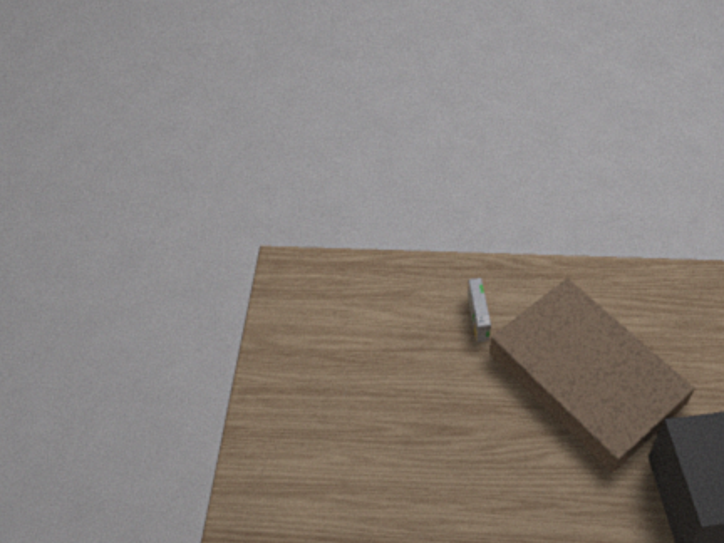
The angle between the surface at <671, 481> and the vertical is 0 deg.
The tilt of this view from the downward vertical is 35 deg.
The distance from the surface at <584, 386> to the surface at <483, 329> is 4 inches.
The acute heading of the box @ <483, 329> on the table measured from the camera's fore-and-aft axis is 0 deg.
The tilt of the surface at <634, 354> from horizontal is 0 deg.
